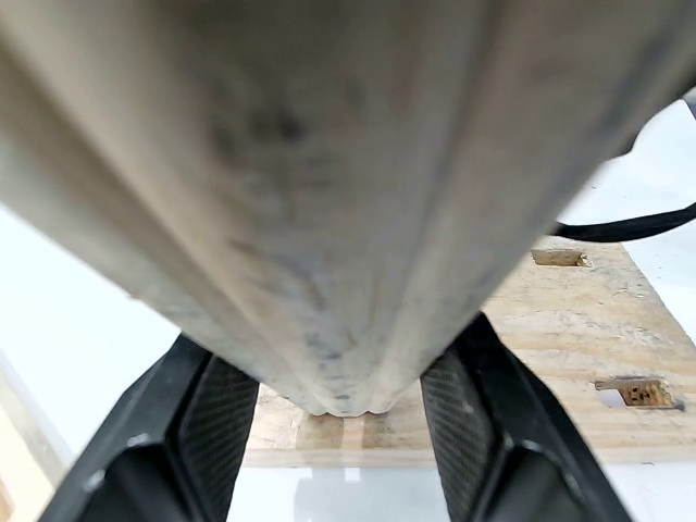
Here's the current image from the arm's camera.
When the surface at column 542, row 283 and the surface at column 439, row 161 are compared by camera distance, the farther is the surface at column 542, row 283.
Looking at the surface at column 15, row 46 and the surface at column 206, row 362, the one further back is the surface at column 206, row 362.
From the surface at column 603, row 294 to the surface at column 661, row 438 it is 5.9 cm.
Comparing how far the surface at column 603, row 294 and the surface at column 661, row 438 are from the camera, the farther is the surface at column 603, row 294.
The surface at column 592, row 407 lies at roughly 12.0 cm from the camera.
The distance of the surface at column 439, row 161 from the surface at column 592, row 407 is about 13.0 cm.
